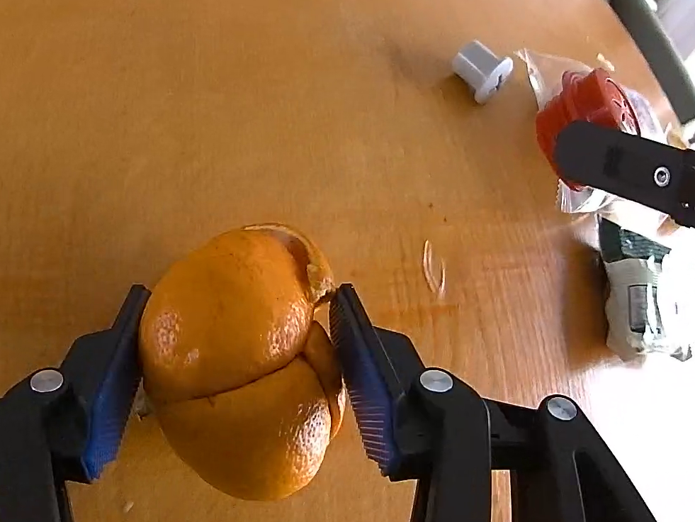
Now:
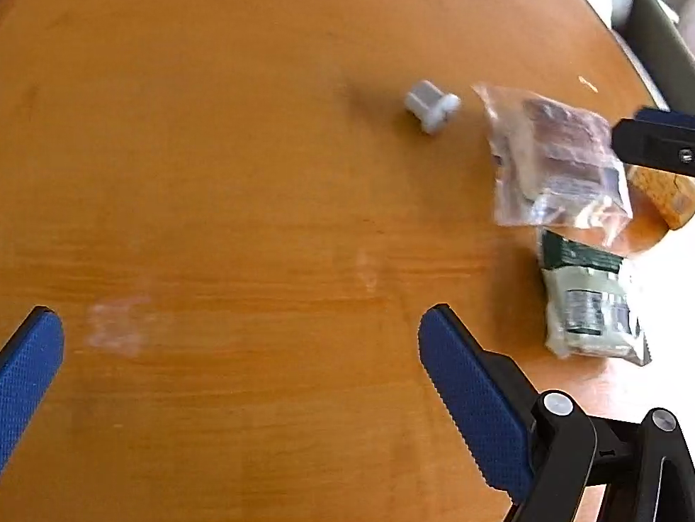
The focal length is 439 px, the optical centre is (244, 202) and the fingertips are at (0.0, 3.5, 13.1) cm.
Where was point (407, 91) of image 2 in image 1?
[456, 52]
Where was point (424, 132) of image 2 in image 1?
[474, 100]
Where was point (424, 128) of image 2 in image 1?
[475, 96]
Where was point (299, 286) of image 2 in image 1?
[360, 291]
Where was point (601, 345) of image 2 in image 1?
[659, 344]
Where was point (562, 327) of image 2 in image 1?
[625, 325]
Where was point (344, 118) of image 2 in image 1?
[387, 79]
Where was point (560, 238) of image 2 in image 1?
[617, 227]
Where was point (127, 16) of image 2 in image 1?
out of view
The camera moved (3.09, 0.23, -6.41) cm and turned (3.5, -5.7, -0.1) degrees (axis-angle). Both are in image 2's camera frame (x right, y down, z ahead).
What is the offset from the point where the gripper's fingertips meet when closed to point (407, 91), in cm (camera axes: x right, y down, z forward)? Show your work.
In image 1: (456, 52)
Lens distortion: too large to triangulate
Estimated depth ~ 29.5 cm
Right of the camera ~ 11.8 cm
Down from the camera ~ -8.0 cm
From the fingertips = (right, down, depth) - fingertips = (11.8, -8.0, 29.5) - (0.0, 3.5, 13.1) = (11.8, -11.5, 16.4) cm
Is that point where the fingertips would close? no
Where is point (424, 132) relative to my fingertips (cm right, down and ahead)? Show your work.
In image 1: (474, 100)
Lens distortion: too large to triangulate
Estimated depth ~ 27.7 cm
Right of the camera ~ 12.2 cm
Down from the camera ~ -4.8 cm
From the fingertips = (right, down, depth) - fingertips = (12.2, -4.8, 27.7) - (0.0, 3.5, 13.1) = (12.2, -8.3, 14.6) cm
Is that point where the fingertips would close? no
